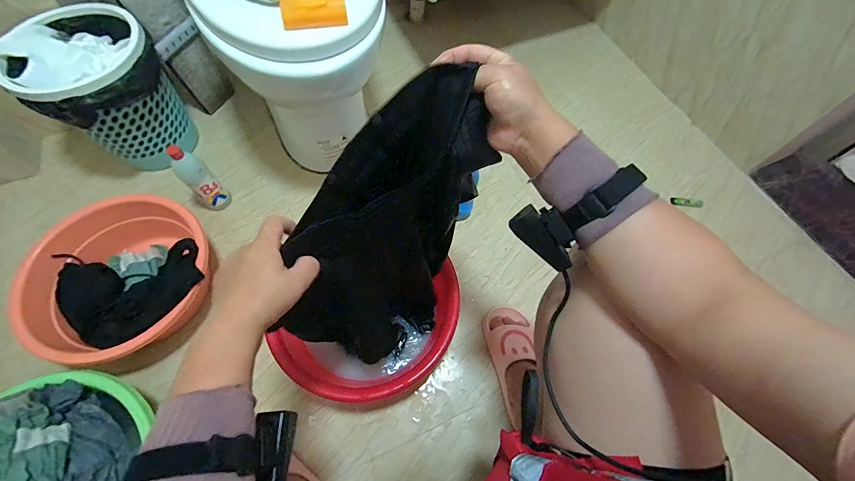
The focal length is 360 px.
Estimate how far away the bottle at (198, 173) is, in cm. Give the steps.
Edges: (169, 145), (225, 208)
Actual size ≈ 19.2 cm
Size in pixels = √((225 − 169)² + (208 − 145)²) = 84 px
Depth = focal length × actual size / size in pixels = 360 × 19.2 / 84 = 82.3 cm
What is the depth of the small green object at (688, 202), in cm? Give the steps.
Edges: (669, 200), (703, 204)
Actual size ≈ 9.1 cm
Size in pixels = √((703 − 669)² + (204 − 200)²) = 34 px
Depth = focal length × actual size / size in pixels = 360 × 9.1 / 34 = 96.4 cm
